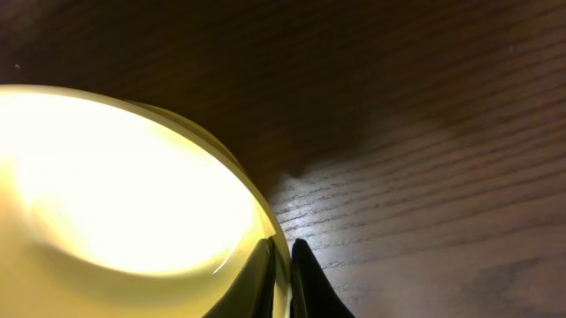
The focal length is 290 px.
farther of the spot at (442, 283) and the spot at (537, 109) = the spot at (442, 283)
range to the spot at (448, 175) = 10.9 centimeters
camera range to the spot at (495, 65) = 9.4 centimeters
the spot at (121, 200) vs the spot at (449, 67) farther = the spot at (121, 200)
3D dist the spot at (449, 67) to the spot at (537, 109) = 3.5 centimeters
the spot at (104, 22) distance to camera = 9.5 centimeters
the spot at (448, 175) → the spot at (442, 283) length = 5.3 centimeters
